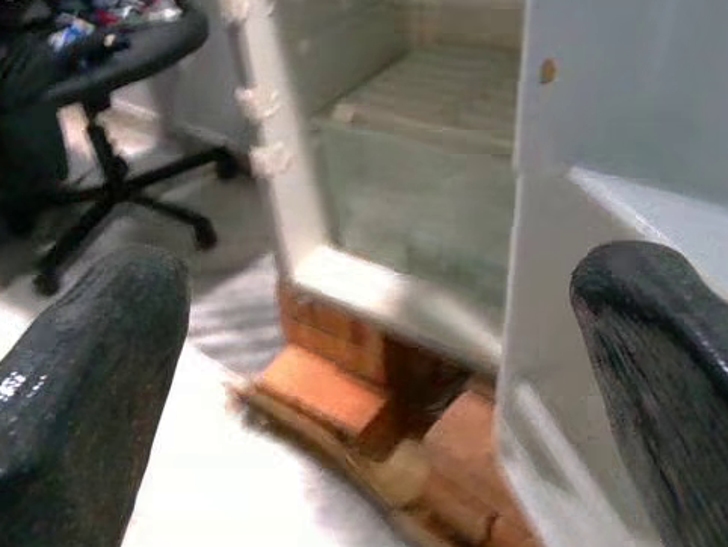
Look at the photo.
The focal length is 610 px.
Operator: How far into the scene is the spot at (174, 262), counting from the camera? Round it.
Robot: Approximately 4 in.
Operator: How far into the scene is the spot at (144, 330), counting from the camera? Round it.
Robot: Approximately 3 in.
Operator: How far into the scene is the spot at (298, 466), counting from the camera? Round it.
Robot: Approximately 37 in.
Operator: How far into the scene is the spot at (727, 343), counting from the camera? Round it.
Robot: Approximately 3 in.
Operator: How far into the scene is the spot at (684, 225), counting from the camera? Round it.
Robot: Approximately 13 in.
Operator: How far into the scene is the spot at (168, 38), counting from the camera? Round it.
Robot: Approximately 45 in.
